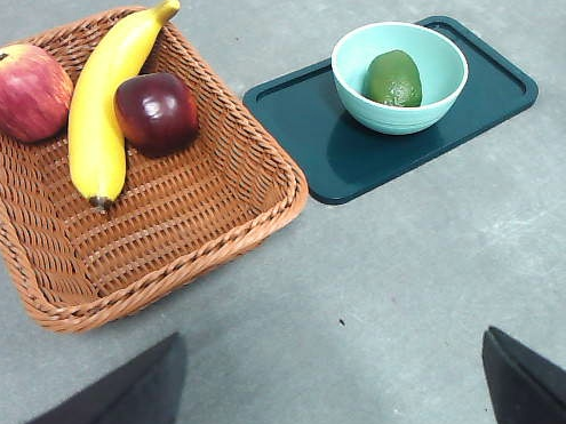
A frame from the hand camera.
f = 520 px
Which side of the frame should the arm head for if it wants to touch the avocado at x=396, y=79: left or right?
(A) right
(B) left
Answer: A
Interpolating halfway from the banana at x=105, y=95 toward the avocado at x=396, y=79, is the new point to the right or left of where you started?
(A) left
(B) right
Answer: B
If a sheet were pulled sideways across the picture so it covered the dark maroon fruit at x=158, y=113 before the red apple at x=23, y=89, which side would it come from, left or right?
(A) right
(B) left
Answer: A
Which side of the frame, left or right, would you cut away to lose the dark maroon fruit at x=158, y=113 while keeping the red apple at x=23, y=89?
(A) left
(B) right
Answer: B
